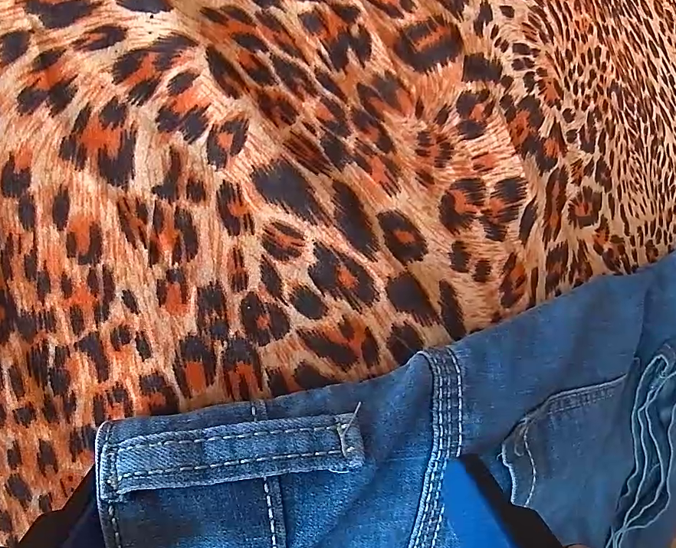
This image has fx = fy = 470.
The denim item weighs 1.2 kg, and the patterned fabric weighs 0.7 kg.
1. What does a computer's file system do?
Organises and keeps track of stored files
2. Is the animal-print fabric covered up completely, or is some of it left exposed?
Much of the animal-print fabric is left exposed.
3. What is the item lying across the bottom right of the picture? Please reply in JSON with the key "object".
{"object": "blue denim garment"}
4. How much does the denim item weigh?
The denim item weighs 1.2 kg.
5. what depth is the leopard-print sheet located at (x=129, y=119) at
[centimetres]
11.9
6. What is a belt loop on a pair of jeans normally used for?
Holding a belt in place
